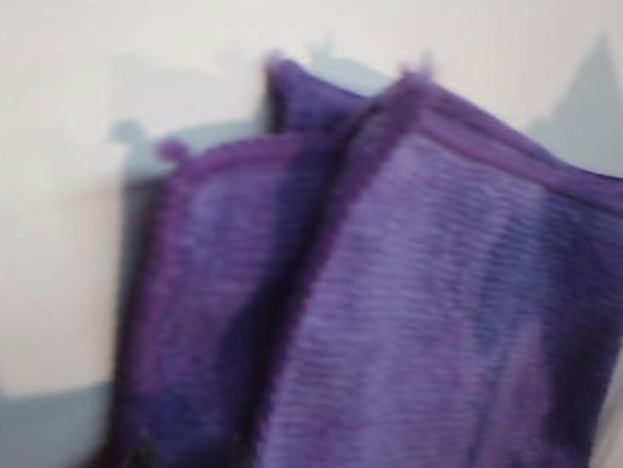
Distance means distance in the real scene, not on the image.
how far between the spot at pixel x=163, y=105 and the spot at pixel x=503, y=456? Approximately 5.3 inches.
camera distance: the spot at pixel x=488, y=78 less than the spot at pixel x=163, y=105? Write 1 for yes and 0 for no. 0
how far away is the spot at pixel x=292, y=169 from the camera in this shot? Approximately 4.7 inches.
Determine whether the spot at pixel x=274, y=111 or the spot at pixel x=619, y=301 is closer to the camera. The spot at pixel x=274, y=111.
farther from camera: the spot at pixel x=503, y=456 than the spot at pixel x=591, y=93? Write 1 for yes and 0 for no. 0
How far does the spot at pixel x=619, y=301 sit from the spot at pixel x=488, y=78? Approximately 3.1 inches.
